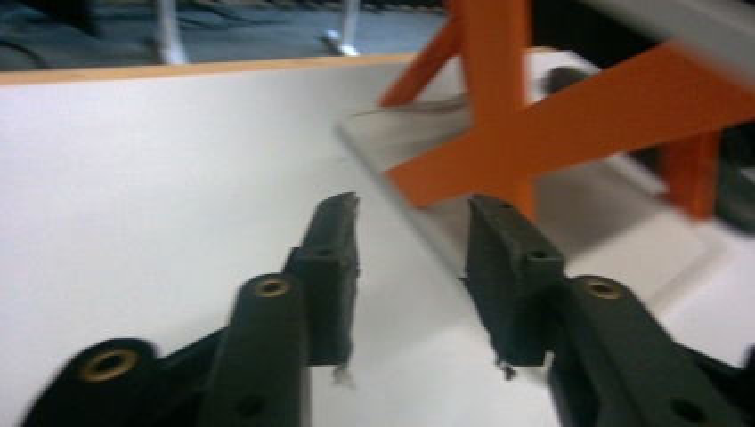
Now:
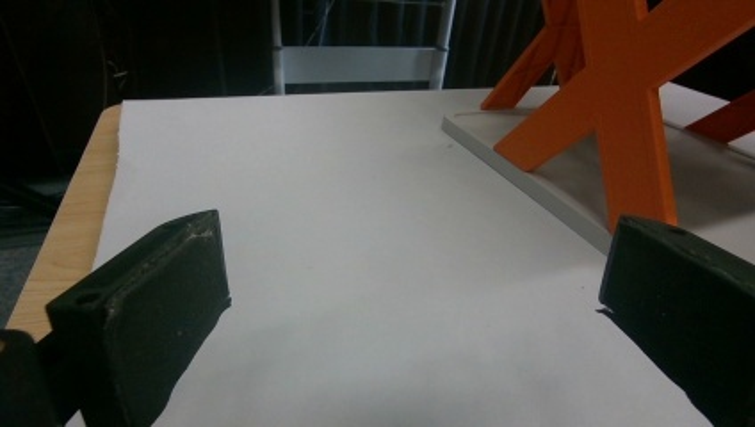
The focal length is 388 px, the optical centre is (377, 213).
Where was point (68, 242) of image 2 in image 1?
out of view
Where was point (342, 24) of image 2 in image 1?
out of view
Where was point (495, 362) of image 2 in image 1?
out of view
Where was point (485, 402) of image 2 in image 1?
out of view
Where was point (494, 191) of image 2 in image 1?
[382, 227]
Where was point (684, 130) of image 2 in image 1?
hidden
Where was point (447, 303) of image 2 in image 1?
[322, 397]
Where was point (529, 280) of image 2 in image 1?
[405, 352]
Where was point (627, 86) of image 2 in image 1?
[509, 165]
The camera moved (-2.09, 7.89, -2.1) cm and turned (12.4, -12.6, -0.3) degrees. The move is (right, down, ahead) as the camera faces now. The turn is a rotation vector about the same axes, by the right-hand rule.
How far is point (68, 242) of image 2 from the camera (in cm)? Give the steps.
Same point in image 1: out of view, so can't triangulate
Estimated depth ≈ 21.6 cm
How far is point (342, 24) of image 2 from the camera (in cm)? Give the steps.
Same point in image 1: out of view, so can't triangulate
Estimated depth ≈ 218.0 cm
